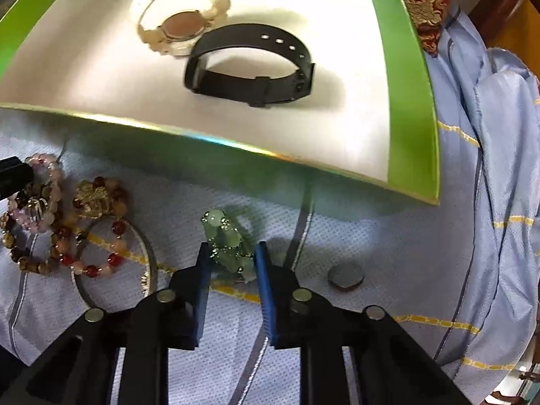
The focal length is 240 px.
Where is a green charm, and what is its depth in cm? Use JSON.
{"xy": [230, 250], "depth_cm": 11.2}
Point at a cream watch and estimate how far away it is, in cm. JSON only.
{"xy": [175, 36], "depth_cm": 12.5}
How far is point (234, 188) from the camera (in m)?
0.112
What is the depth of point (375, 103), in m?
0.132
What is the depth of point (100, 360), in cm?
4.7
